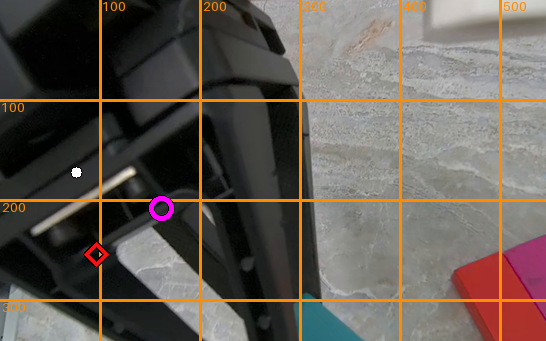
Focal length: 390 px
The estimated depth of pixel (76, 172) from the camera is 3.0 inches.
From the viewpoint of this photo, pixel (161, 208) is 3.2 inches away.
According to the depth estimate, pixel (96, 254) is 3.6 inches from the camera.
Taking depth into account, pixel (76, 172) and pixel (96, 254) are 1.0 inches apart.
